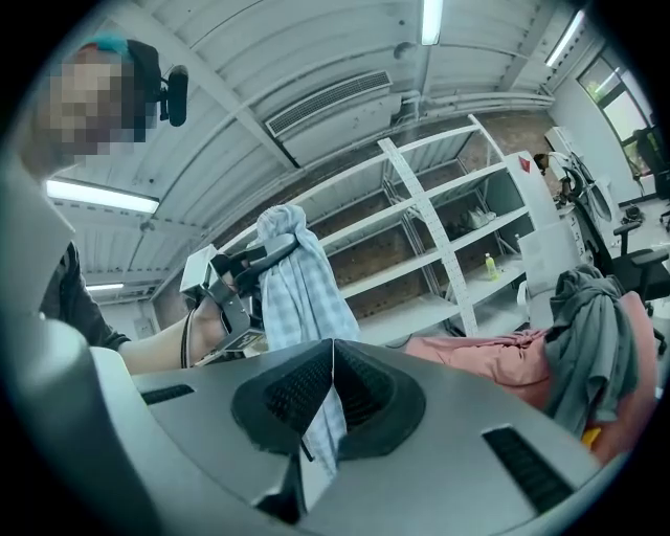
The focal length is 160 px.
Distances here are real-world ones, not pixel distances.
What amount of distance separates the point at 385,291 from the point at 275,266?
162.8cm

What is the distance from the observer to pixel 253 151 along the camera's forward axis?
1525 mm

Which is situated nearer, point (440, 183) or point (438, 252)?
point (438, 252)

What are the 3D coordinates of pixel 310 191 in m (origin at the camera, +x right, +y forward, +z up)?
(-0.203, 1.196, 0.606)

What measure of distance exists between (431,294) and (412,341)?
124.1cm

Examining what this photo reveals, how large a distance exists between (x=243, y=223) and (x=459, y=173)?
2.986 meters

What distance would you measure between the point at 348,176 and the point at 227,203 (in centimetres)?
212.9

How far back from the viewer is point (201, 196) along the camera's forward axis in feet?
5.685

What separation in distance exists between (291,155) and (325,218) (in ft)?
2.686

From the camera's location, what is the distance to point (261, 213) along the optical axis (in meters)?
2.067

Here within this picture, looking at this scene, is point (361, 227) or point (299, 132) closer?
point (361, 227)

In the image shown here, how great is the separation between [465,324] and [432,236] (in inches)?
27.29

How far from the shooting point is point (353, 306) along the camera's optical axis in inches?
70.42

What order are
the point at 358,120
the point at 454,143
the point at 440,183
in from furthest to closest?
the point at 440,183
the point at 358,120
the point at 454,143

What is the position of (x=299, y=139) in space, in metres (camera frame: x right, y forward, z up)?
(-0.366, 1.352, 1.300)

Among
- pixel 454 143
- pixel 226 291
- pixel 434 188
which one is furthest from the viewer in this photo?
pixel 454 143

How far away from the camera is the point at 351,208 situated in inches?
69.43

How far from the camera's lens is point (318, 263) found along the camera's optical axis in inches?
8.19

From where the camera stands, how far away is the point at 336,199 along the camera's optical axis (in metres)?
1.522

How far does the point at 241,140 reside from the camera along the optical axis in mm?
1315

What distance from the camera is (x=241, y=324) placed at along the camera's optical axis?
0.599ft

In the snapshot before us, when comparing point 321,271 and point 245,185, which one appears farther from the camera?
point 245,185

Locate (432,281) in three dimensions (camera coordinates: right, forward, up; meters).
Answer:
(1.008, 1.486, -0.155)
